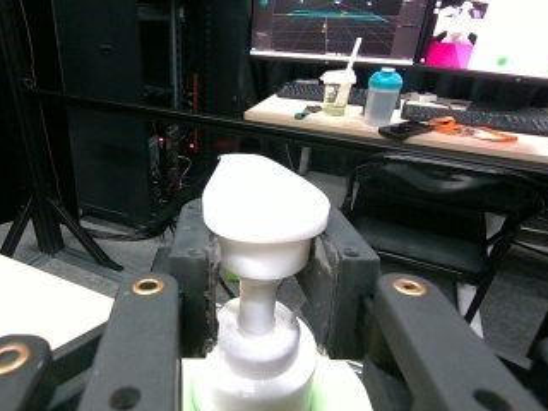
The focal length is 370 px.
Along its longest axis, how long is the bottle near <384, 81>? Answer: Approximately 15.9 centimetres.
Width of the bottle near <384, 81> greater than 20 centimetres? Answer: No.
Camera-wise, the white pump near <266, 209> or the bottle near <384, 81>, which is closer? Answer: The white pump.
